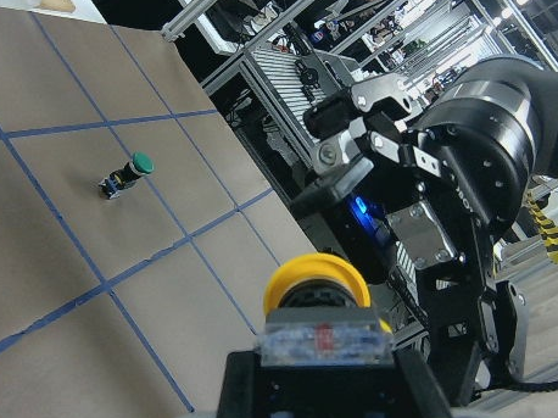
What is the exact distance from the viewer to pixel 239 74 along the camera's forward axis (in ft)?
6.770

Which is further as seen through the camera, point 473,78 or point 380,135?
point 473,78

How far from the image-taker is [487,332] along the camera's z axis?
10.13 inches

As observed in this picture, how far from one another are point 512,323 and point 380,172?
0.103m

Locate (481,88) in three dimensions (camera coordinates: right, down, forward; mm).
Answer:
(136, -81, 374)

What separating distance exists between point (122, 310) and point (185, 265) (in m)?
0.185

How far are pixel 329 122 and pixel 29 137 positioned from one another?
640 mm

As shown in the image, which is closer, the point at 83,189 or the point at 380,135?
the point at 380,135

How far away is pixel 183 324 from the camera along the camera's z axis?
82.1 centimetres

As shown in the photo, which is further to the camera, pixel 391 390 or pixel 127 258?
pixel 127 258

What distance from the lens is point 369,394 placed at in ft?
0.459

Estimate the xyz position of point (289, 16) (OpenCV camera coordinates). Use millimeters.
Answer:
(36, -663, 1917)

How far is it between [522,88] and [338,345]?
0.992 feet

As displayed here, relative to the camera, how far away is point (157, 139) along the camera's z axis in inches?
41.85

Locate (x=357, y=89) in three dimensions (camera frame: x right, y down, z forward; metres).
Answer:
(0.036, -0.055, 0.257)

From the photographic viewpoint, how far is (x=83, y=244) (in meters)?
0.746

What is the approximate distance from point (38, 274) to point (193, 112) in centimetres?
68.5

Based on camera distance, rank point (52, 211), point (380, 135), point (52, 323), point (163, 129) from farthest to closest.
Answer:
point (163, 129) → point (52, 211) → point (52, 323) → point (380, 135)

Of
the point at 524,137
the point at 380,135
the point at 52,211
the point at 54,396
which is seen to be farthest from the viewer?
the point at 52,211

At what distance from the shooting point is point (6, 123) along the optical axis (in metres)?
0.751

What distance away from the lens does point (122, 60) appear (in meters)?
1.131

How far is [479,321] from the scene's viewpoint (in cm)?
25.6

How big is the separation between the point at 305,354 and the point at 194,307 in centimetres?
74.2
